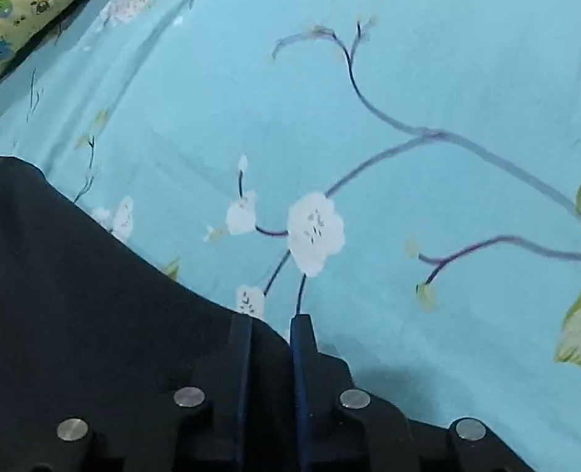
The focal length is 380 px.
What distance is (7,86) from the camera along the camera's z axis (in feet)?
1.101

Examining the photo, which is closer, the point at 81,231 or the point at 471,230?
the point at 471,230

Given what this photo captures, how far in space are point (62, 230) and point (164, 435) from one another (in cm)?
15.7

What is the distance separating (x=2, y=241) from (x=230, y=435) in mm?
209

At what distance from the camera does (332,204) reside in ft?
0.479

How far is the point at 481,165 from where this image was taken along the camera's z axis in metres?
0.126

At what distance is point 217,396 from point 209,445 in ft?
0.049

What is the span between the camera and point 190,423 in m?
0.072

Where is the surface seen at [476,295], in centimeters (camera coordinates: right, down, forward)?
(6.0, 1.9, 11.2)

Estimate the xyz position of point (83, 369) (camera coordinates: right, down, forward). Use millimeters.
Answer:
(-88, 58, 140)

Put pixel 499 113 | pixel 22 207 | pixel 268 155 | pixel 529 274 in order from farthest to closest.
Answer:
pixel 22 207 > pixel 268 155 > pixel 499 113 > pixel 529 274

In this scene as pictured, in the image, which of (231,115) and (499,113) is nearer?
(499,113)

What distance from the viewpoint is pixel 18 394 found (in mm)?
143

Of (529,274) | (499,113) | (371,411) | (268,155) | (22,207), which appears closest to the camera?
(371,411)

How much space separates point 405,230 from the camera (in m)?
0.130

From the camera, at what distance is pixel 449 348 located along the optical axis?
4.30 inches

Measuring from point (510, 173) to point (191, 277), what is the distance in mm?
134

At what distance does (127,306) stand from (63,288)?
0.139ft

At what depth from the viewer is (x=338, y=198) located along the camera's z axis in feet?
0.479

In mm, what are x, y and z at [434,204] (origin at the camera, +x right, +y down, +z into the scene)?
(51, -11, 129)

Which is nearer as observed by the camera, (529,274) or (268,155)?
(529,274)

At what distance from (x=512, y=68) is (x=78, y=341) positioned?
0.740 feet

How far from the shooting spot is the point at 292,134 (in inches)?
6.57
